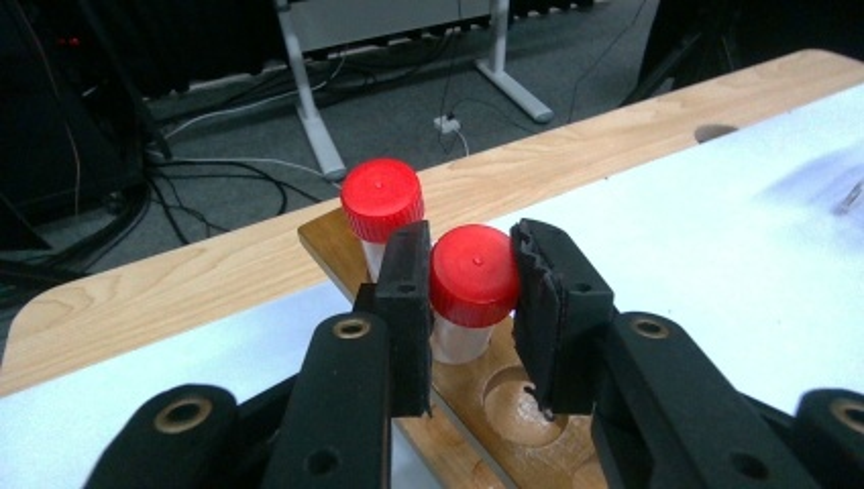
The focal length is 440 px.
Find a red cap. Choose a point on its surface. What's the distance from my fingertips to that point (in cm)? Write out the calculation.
Where the fingertips would meet: pixel (469, 274), depth ~ 11.4 cm
Red cap: pixel (475, 276), depth ~ 8.9 cm
Ahead = object depth - fingertip depth = 8.9 - 11.4 = -2.5 cm
Right of the fingertips ~ -0.1 cm
Down from the fingertips ~ -0.1 cm
Distance = sqrt(ahead**2 + right**2 + down**2) = sqrt((-2.5)**2 + (-0.1)**2 + (-0.1)**2) = 2.5 cm
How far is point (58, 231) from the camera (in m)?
1.207
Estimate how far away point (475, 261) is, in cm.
9.1
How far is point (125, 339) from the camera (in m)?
0.266
